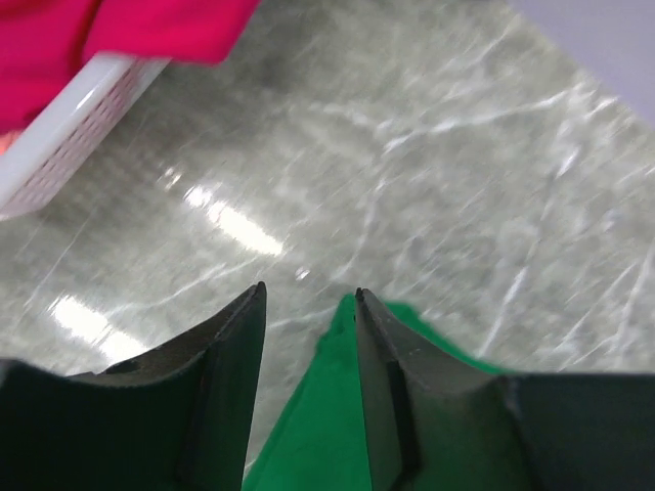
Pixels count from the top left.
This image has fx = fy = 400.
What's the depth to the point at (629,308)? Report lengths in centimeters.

32.1 centimeters

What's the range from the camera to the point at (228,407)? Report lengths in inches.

3.8 inches

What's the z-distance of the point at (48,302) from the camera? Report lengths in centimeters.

26.0 centimeters

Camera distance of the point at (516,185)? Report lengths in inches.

12.3 inches

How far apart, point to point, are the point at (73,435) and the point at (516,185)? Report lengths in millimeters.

329 millimeters

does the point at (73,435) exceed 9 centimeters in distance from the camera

no

